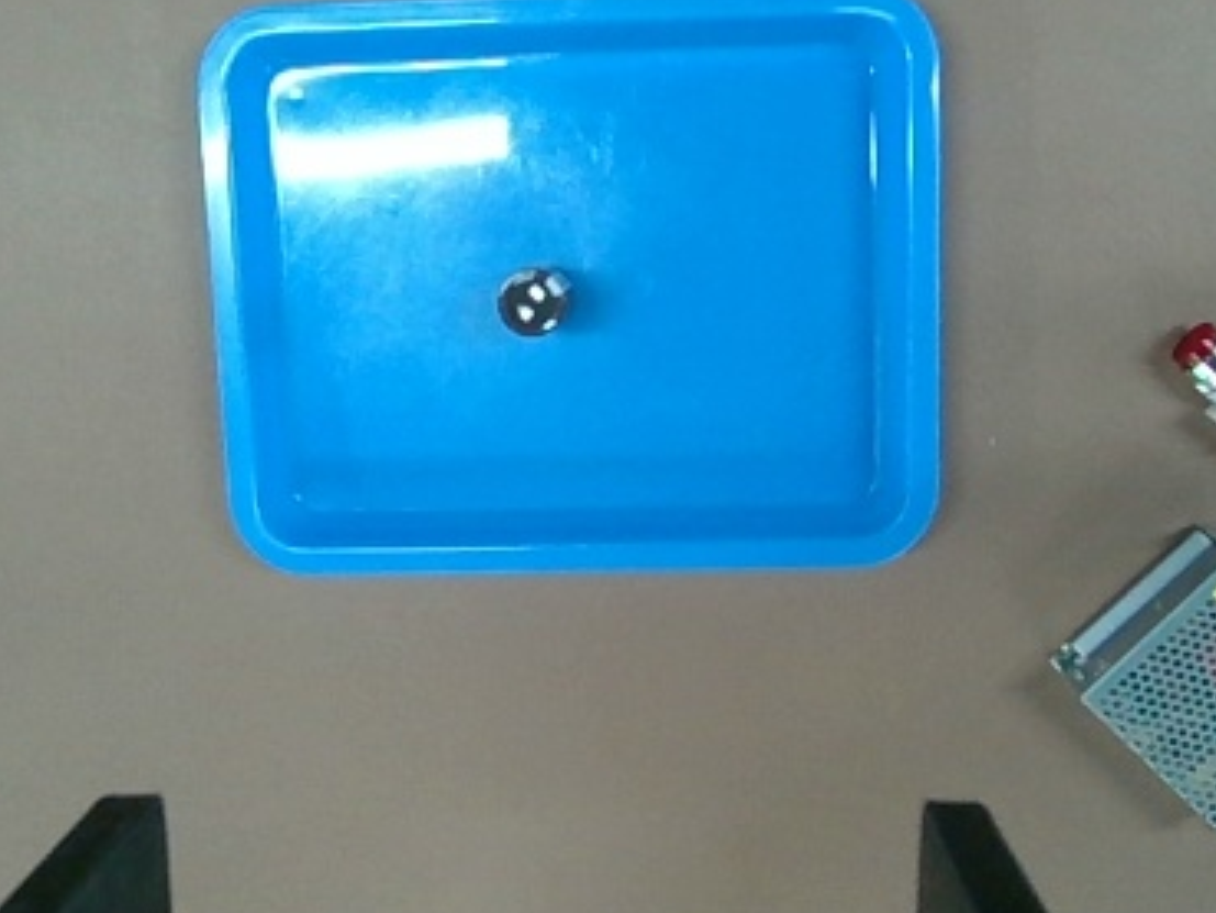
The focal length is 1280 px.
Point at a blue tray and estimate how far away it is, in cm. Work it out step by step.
Position in the image: (696, 153)
Edge pixels: (214, 284), (936, 271)
Span in the image = sqrt((936 - 214)^2 + (284 - 271)^2) = 722 px
Physical span ≈ 33.2 cm
Depth = focal length * physical span / span in the image = 1280 * 33.2 / 722 = 58.9 cm
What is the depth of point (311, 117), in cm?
60.7
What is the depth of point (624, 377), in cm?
61.8
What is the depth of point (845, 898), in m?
0.65
